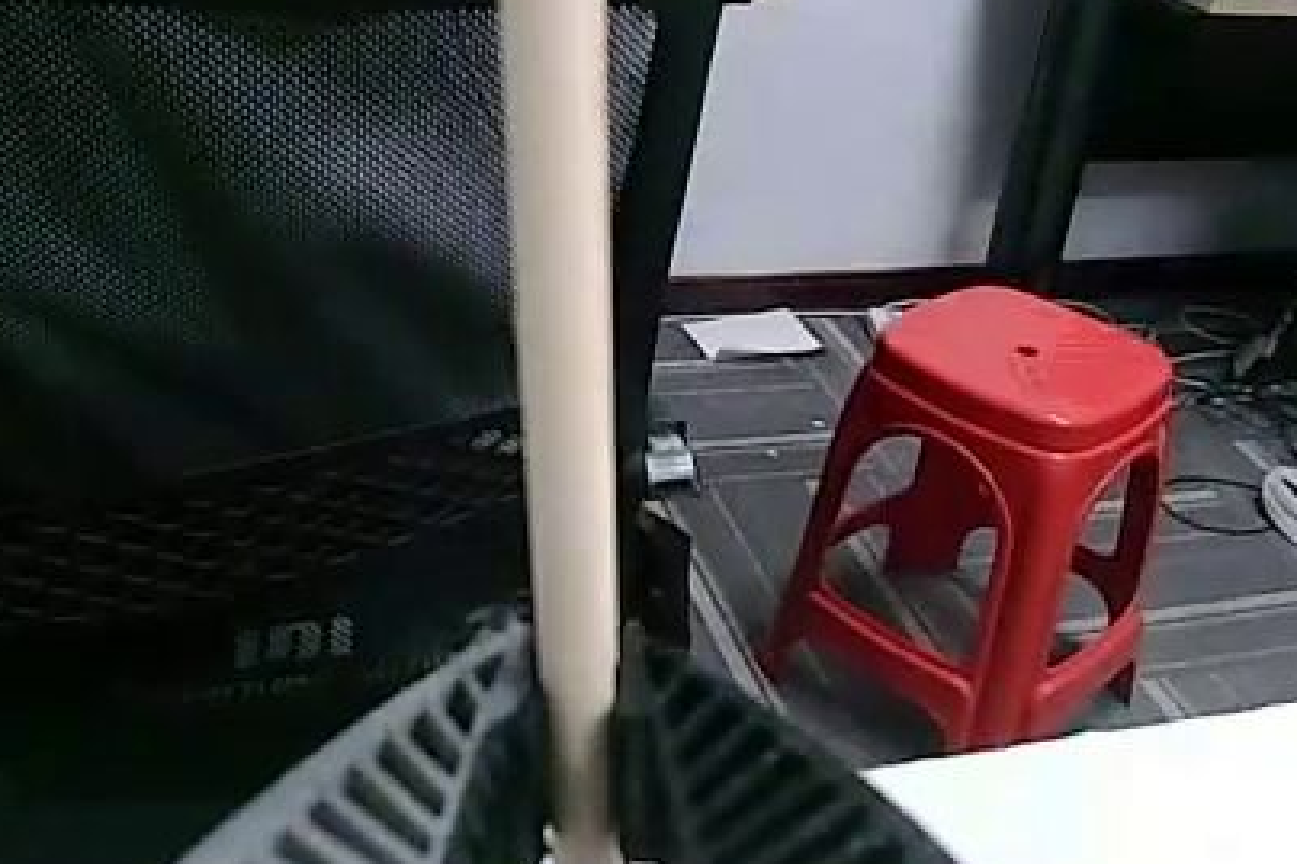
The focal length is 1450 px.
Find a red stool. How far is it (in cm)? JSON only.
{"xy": [1000, 380], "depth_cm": 142.0}
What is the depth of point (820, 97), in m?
2.35
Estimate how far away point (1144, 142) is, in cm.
236.6
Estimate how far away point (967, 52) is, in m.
2.38
